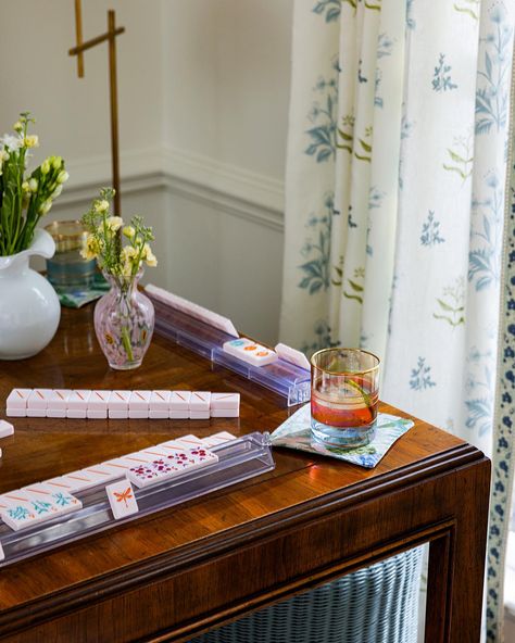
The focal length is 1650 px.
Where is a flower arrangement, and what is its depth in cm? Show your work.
Position in the image: (123, 279)
Endpoints: (110, 188), (129, 366)
Apparent size = sqrt((129 - 110)^2 + (366 - 188)^2) = 179 px
Physical size ≈ 19.8 cm
Depth = focal length * physical size / apparent size = 1650 * 19.8 / 179 = 182.5 cm
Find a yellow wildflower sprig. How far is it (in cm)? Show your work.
Position in the image: (116, 239)
Endpoints: (91, 204), (139, 269)
Apparent size = sqrt((139 - 91)^2 + (269 - 204)^2) = 81 px
Physical size ≈ 8.9 cm
Depth = focal length * physical size / apparent size = 1650 * 8.9 / 81 = 181.3 cm
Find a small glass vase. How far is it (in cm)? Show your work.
Position in the image: (124, 323)
Endpoints: (124, 277), (124, 369)
Apparent size = 369 - 277 = 92 px
Physical size ≈ 10.2 cm
Depth = focal length * physical size / apparent size = 1650 * 10.2 / 92 = 182.9 cm
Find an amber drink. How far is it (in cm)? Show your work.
Position in the image: (343, 396)
Endpoints: (342, 448), (346, 349)
Apparent size = sqrt((346 - 342)^2 + (448 - 349)^2) = 99 px
Physical size ≈ 9.7 cm
Depth = focal length * physical size / apparent size = 1650 * 9.7 / 99 = 161.7 cm
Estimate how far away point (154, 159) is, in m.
2.60
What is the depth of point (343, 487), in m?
1.57
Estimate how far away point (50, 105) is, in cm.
243.6
